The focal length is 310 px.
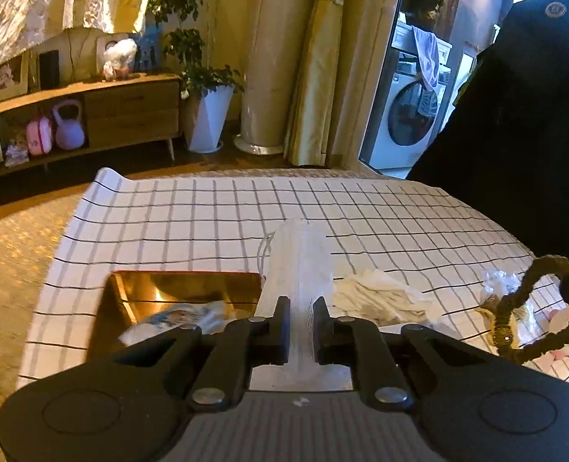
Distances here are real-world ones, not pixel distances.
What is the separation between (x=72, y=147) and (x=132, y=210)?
122.8cm

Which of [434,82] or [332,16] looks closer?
[332,16]

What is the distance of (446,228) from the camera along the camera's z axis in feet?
1.902

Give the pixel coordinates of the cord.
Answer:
(504,318)

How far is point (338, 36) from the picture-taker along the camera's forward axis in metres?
1.378

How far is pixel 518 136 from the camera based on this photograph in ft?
2.068

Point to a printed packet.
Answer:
(179, 317)

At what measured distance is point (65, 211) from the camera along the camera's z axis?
0.459m

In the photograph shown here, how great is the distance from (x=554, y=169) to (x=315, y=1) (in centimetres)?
137.9

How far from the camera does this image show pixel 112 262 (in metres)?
0.391

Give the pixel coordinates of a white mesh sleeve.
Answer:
[299, 269]

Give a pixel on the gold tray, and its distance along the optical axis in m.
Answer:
(114, 310), 0.307 m

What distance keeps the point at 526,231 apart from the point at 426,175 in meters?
0.357

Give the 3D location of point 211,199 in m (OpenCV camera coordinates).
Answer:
(-0.130, -0.056, 0.545)

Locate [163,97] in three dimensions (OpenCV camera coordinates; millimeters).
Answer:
(-630, -680, 1413)

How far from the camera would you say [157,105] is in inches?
55.93

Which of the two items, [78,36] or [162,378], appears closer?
[162,378]

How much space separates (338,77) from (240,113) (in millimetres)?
703

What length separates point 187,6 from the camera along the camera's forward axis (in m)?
1.257

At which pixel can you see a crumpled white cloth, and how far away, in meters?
[380, 296], 0.404 meters

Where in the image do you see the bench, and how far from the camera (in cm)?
[204,219], 49.8 cm

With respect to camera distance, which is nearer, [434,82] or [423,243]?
[423,243]

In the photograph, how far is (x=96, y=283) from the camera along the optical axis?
35.6 cm
